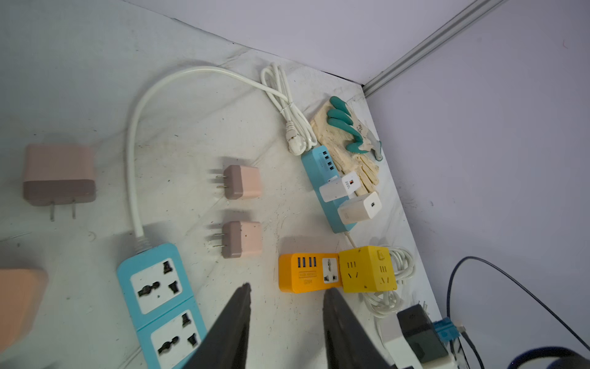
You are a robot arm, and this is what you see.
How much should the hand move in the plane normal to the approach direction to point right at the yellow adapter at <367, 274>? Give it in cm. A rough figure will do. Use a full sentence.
Move the gripper 11 centimeters to the right and 16 centimeters down.
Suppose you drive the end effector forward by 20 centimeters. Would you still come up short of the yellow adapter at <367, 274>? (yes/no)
No.
